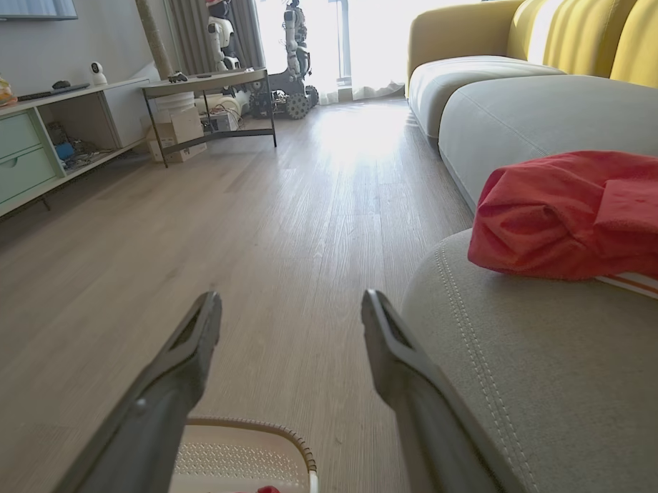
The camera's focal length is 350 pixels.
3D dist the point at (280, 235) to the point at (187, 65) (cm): 294
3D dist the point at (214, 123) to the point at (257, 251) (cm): 198
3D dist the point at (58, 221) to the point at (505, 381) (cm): 198
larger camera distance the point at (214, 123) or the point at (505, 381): point at (214, 123)
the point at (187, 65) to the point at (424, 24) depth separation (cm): 77
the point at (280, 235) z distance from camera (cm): 128
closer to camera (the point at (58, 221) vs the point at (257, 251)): point at (257, 251)
